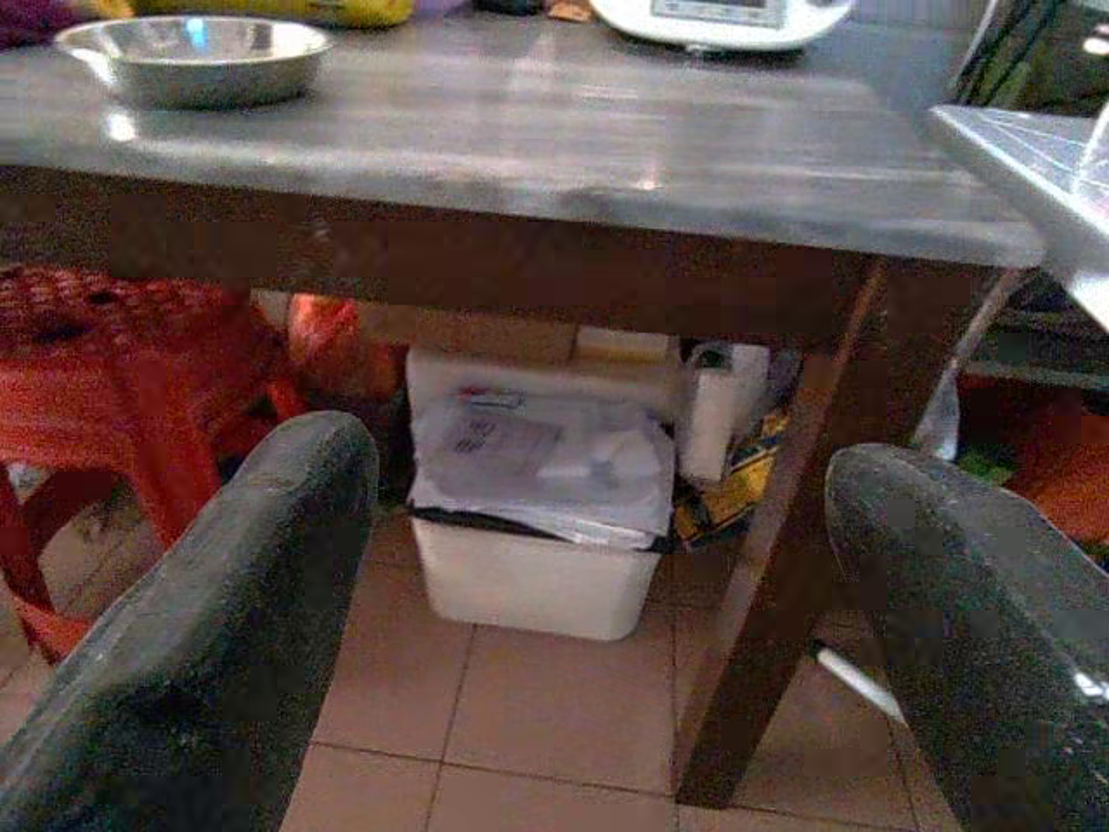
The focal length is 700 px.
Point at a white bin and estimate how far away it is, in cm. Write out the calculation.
Pixel: (498, 579)
Opposite edges: (423, 567), (643, 599)
Apparent span = √((643 − 423)² + (599 − 567)²) = 222 px
Physical span ≈ 29.8 cm
Distance = focal length × physical span / apparent span = 700 × 29.8 / 222 = 94.0 cm
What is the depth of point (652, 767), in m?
0.86
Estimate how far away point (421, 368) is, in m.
1.01
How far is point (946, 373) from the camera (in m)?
0.42
